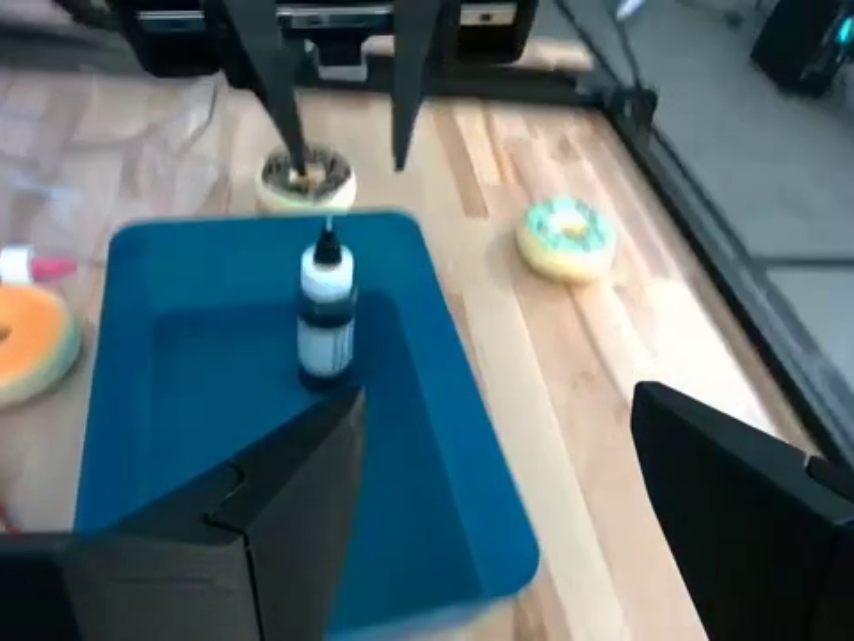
Is the small bottle at pixel [328, 319] leftward or rightward of the gripper?
left
what depth is the small bottle at pixel [328, 319] at
No need to be exact.
31 centimetres
